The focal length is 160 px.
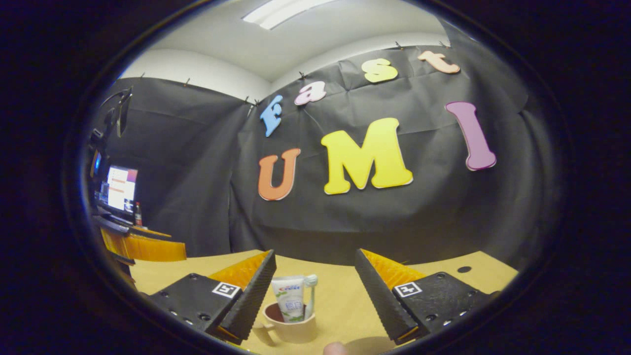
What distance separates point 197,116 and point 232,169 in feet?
2.167

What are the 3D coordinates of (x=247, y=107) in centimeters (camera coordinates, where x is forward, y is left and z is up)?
(143.8, 75.2, 92.8)

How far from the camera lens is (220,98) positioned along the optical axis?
3.770ft

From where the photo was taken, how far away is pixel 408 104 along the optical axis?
52.4cm

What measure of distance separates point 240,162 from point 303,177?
71.5 cm

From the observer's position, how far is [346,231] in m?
0.568

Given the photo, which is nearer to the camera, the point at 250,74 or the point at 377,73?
the point at 377,73

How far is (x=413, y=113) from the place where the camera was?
50.6cm

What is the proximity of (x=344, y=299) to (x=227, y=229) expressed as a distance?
1052mm

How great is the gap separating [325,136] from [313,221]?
459mm

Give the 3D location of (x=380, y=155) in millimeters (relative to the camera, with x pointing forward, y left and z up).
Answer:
(569, -248, 119)

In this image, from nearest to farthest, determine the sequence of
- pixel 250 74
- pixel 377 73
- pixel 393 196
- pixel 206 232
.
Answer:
1. pixel 393 196
2. pixel 377 73
3. pixel 206 232
4. pixel 250 74

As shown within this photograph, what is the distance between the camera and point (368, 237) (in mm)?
521

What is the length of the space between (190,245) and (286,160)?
3.088 feet

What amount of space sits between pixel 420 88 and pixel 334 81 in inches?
21.87

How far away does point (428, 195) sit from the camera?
16.80 inches

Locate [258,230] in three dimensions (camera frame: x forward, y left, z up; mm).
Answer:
(871, 348, -327)

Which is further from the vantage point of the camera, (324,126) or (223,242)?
(223,242)

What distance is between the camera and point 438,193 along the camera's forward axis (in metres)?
0.403

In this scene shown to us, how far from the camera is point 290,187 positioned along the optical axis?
80.9cm

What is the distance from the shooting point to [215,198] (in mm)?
1011

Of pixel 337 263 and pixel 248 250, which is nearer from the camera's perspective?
pixel 337 263

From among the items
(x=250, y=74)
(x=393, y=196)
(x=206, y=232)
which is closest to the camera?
(x=393, y=196)
